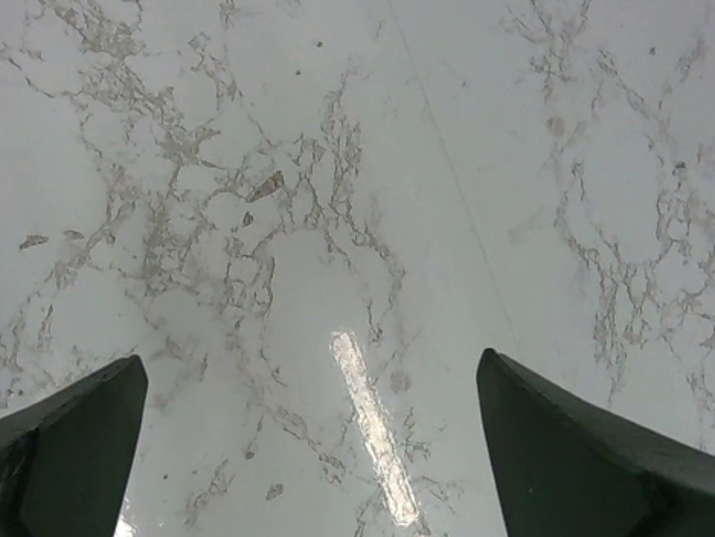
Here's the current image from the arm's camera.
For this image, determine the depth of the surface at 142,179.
12.5 inches

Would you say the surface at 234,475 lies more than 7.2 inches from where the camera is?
Yes

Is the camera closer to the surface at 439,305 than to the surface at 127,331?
No

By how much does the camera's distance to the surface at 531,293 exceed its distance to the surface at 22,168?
3.0 inches

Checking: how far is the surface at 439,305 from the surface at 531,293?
2.4 inches

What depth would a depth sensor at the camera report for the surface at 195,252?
12.6 inches

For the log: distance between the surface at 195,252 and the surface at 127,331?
2.2 inches

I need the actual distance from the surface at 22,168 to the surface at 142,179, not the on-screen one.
2.4 inches

